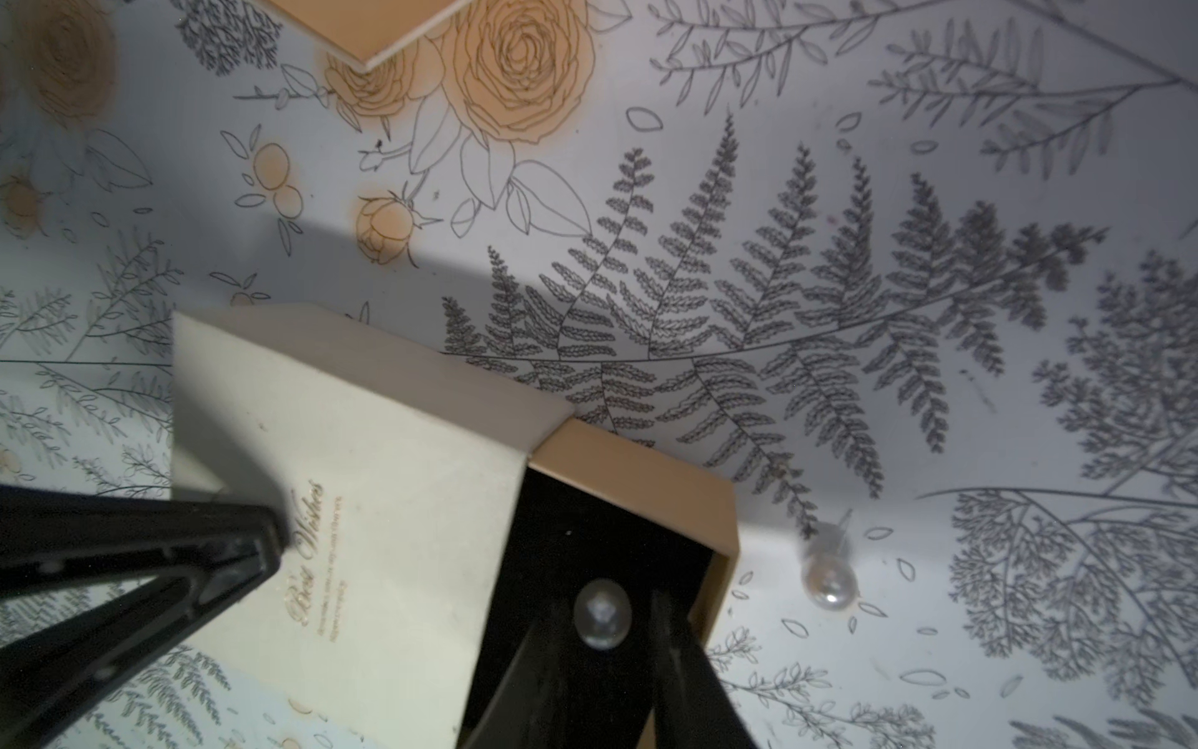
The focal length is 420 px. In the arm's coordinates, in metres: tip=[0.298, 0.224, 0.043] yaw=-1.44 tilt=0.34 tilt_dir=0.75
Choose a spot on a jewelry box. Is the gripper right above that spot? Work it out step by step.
Jewelry box: at (362, 485)
Spot straight below the gripper: (628, 539)
Offset right in the image ≈ -0.056 m
Offset up in the image ≈ 0.027 m
Image right, in the arm's axes = (cos(yaw), sin(yaw)) = (cos(-1.44), sin(-1.44)) = (0.130, -0.991)
Image up, in the arm's axes = (-sin(yaw), cos(yaw)) = (0.991, 0.130)
Move = offset right × image right + offset up × image up = -0.056 × (0.130, -0.991) + 0.027 × (0.991, 0.130) = (0.019, 0.059) m
Target = tip + move = (0.298, 0.224) + (0.019, 0.059) = (0.317, 0.283) m
Length of the move = √(0.019² + 0.059²) = 0.062 m
Lined up (within 0.02 m)? 0.062 ≥ 0.02, so no
